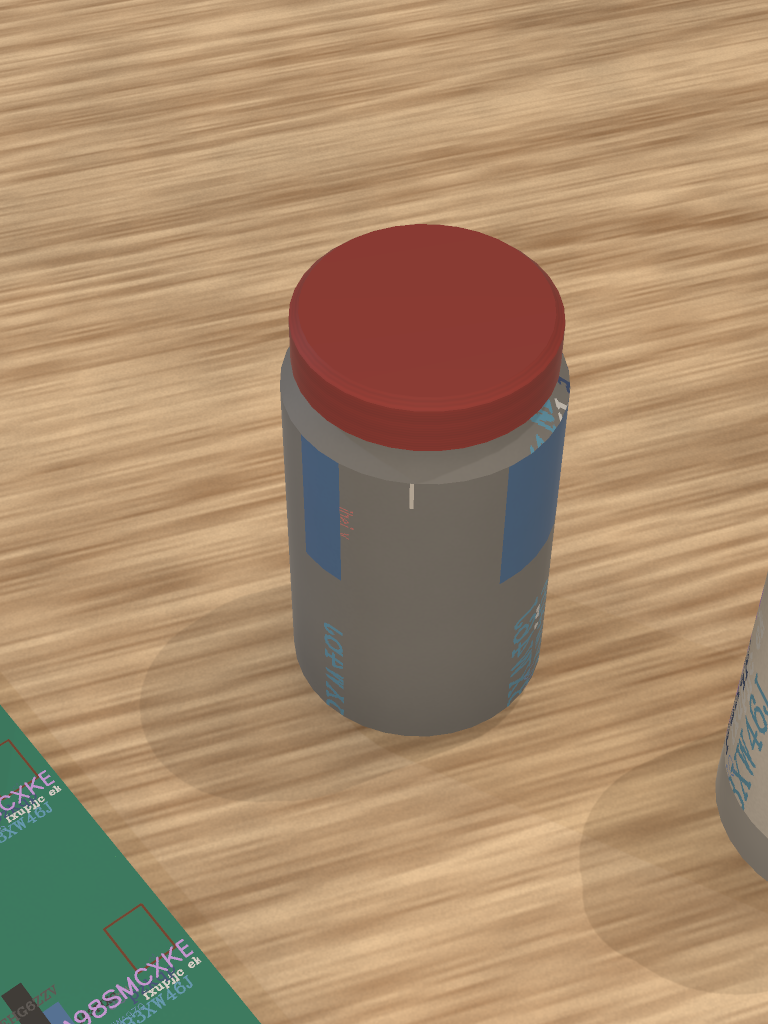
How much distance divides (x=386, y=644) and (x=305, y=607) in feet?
0.079

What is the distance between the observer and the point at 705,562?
464 mm

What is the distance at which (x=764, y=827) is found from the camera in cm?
39.0

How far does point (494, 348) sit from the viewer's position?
1.152 ft

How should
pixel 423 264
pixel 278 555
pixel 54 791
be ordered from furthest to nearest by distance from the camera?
pixel 278 555 → pixel 54 791 → pixel 423 264

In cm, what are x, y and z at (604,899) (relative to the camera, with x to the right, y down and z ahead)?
(4.9, 8.7, 39.8)

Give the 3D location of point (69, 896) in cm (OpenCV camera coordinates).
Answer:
(-6.7, 8.2, 37.8)

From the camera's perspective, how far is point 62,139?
0.584 meters

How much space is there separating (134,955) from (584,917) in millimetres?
100

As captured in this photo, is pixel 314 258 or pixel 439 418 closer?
pixel 439 418

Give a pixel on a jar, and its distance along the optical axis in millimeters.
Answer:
(422,474), 354 millimeters

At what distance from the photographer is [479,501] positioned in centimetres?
36.1

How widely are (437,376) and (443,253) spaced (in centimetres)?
3.7

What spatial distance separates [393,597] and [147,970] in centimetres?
9.3

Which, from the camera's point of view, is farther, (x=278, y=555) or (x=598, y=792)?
(x=278, y=555)

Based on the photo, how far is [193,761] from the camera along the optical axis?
422mm

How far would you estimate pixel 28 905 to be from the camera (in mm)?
377

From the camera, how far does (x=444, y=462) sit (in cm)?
35.4
